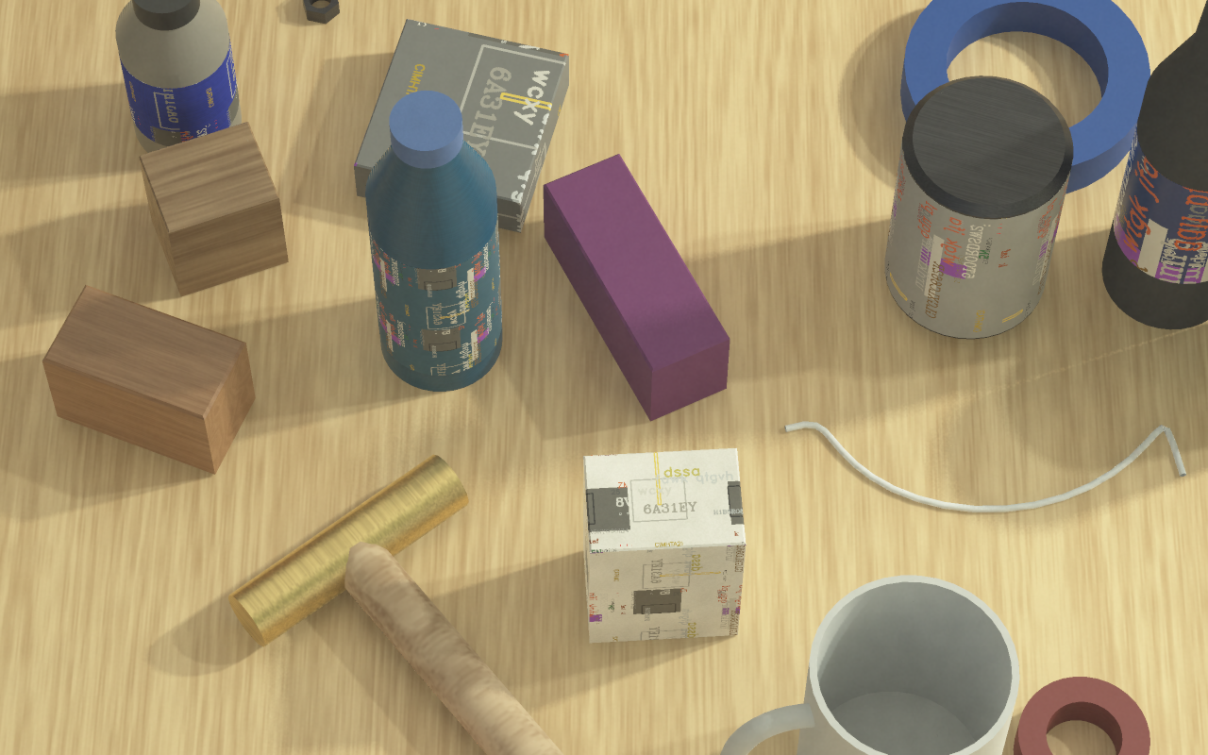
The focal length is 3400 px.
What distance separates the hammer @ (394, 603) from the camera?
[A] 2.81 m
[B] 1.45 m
B
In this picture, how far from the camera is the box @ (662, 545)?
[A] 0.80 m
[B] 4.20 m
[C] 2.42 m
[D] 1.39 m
D
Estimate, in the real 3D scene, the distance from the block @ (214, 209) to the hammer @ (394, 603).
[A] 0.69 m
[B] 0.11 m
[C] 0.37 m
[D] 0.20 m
D
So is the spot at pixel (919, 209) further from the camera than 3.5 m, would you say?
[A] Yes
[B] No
B
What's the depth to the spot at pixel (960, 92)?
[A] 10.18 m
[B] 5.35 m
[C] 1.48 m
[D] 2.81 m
C
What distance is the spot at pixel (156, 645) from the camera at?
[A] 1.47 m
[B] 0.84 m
A
